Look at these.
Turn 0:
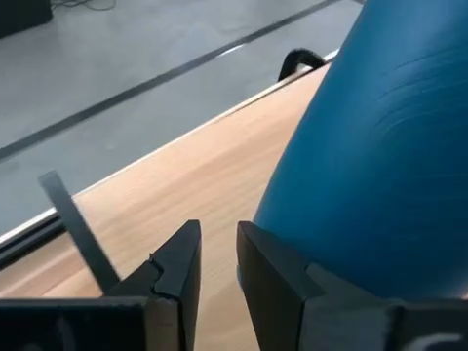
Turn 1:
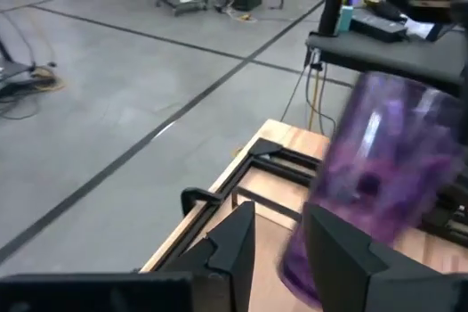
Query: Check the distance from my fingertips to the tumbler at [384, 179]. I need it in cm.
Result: 9.9 centimetres
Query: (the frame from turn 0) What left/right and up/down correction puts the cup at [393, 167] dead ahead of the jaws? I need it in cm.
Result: 3.9 centimetres right; 3.2 centimetres up
